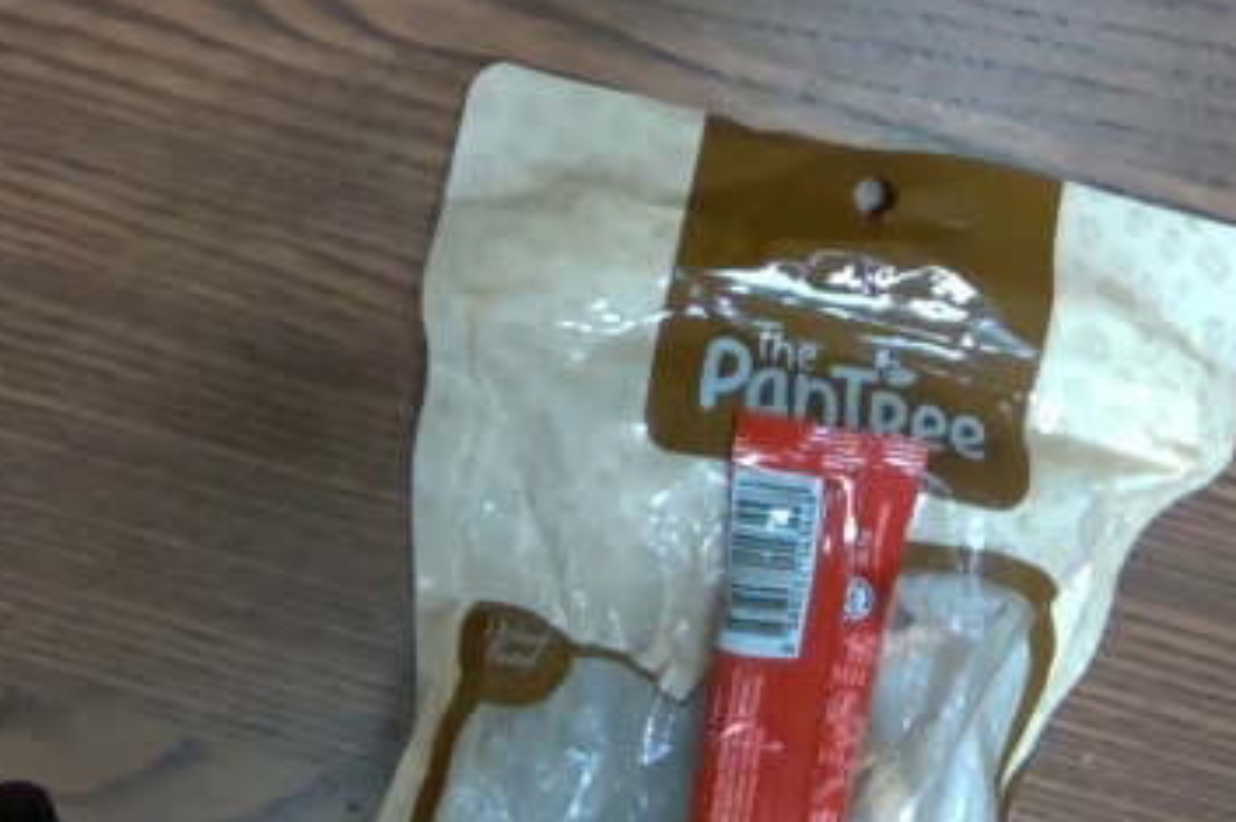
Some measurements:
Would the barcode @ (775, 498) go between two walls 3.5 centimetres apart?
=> yes
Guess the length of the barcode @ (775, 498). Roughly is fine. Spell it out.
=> three centimetres
